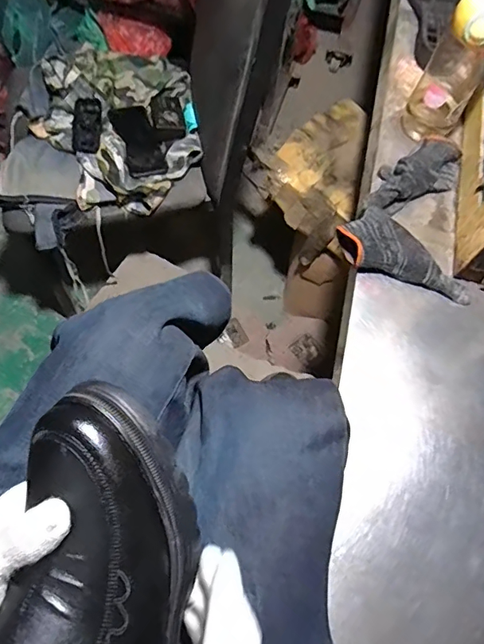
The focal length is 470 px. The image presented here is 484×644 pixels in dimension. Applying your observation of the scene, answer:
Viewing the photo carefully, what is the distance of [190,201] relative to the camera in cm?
101.9

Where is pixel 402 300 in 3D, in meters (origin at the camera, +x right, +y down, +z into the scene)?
(0.208, -0.026, 0.624)

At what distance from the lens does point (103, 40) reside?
4.893ft

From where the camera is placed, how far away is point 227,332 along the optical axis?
4.279 ft

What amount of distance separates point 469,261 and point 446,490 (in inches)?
11.07

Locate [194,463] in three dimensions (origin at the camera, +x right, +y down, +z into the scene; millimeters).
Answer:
(-45, 136, 437)

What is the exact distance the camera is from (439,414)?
0.560m

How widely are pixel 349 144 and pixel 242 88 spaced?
39.2cm

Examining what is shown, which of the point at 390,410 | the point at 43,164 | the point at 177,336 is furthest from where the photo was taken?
the point at 43,164

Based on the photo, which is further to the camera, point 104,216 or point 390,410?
point 104,216

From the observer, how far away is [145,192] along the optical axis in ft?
3.098

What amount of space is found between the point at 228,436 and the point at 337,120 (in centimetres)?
95.9

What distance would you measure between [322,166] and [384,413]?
0.667m

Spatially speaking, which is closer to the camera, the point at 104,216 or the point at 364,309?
the point at 364,309

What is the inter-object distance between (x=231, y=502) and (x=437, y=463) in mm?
274

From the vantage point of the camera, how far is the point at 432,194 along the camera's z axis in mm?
702

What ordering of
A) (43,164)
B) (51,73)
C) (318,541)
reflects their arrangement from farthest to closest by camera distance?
(51,73), (43,164), (318,541)

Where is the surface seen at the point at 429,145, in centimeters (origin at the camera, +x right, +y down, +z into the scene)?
(26.4, -24.7, 69.8)

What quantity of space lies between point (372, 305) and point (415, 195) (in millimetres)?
180

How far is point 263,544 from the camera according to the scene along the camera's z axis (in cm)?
36.9

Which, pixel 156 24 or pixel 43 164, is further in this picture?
pixel 156 24

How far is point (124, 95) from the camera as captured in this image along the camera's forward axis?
3.359 feet

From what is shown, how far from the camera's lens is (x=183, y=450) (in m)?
0.465
